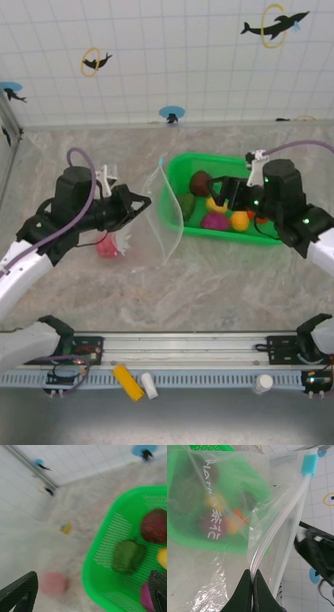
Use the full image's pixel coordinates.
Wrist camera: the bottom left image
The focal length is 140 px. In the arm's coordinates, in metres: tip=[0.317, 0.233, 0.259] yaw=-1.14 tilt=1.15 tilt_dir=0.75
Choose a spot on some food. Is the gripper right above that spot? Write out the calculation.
Food: at (156, 525)
Spot straight below the gripper: (165, 605)
Error right in the image ≈ 0.034 m (measured parallel to the ground, though from here the point appears left of the landing spot)
Error up in the image ≈ 0.136 m
Image right, in the arm's axes = (cos(yaw), sin(yaw)) = (cos(-1.14), sin(-1.14)) = (0.418, -0.909)
Image up, in the arm's axes = (-sin(yaw), cos(yaw)) = (0.909, 0.418)
Move = error right × image right + error up × image up = 0.034 × (0.418, -0.909) + 0.136 × (0.909, 0.418) = (0.138, 0.026) m
New position = tip + move = (0.317, 0.233) + (0.138, 0.026) = (0.455, 0.259) m
Length of the move = √(0.138² + 0.026²) = 0.140 m
Lined up (within 0.02 m)? 0.140 ≥ 0.02, so no
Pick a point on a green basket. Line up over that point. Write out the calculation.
Green basket: at (97, 559)
Spot straight below the gripper: (165, 605)
Error right in the image ≈ -0.107 m
Error up in the image ≈ 0.094 m
Image right, in the arm's axes = (cos(yaw), sin(yaw)) = (cos(-1.14), sin(-1.14)) = (0.418, -0.909)
Image up, in the arm's axes = (-sin(yaw), cos(yaw)) = (0.909, 0.418)
Move = error right × image right + error up × image up = -0.107 × (0.418, -0.909) + 0.094 × (0.909, 0.418) = (0.041, 0.137) m
New position = tip + move = (0.317, 0.233) + (0.041, 0.137) = (0.358, 0.370) m
Length of the move = √(0.041² + 0.137²) = 0.143 m
Lined up already (within 0.02 m)? 0.143 ≥ 0.02, so no
